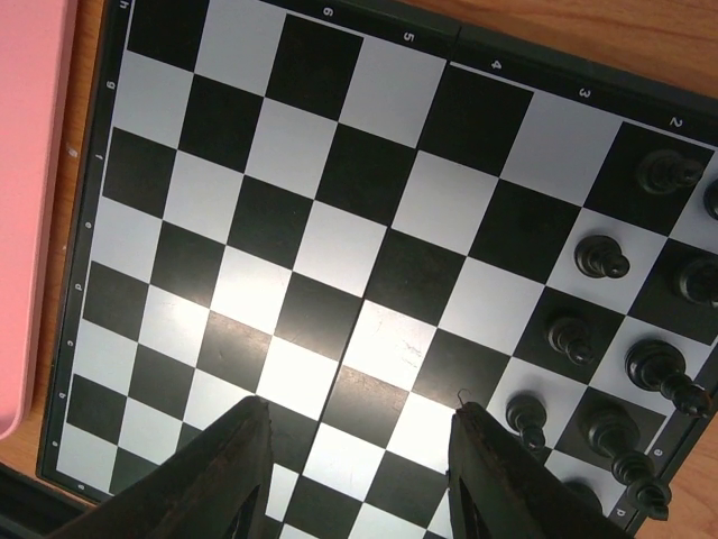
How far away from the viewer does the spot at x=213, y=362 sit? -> 8.0 inches
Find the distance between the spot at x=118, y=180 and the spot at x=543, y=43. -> 7.3 inches
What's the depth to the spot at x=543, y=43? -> 6.4 inches
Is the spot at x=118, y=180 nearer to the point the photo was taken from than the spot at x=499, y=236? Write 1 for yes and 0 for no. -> 0
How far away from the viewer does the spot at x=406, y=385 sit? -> 7.4 inches
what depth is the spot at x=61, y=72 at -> 7.6 inches
